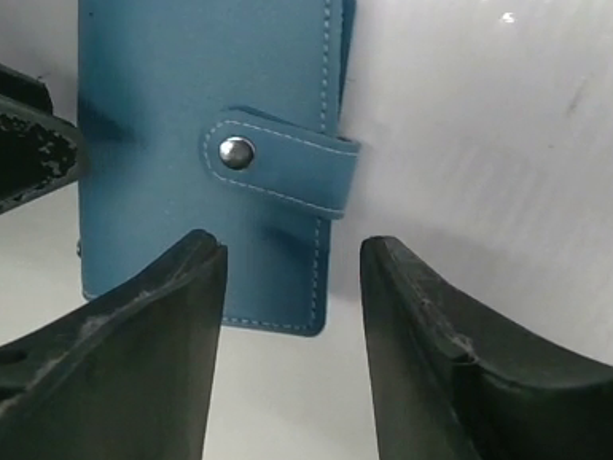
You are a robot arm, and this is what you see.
Between the point at <468, 366> and the point at <322, 134>, how far is it?
Options: 10.3 centimeters | 3.8 centimeters | 6.3 centimeters | 17.0 centimeters
10.3 centimeters
Compare the point at <322, 134> with the point at <468, 366>: which one is closer to the camera?
Options: the point at <322, 134> | the point at <468, 366>
the point at <468, 366>
how much farther is the point at <499, 228> compared to the point at <210, 350>
Options: 0.5 centimeters | 2.5 centimeters | 1.2 centimeters | 5.4 centimeters
5.4 centimeters
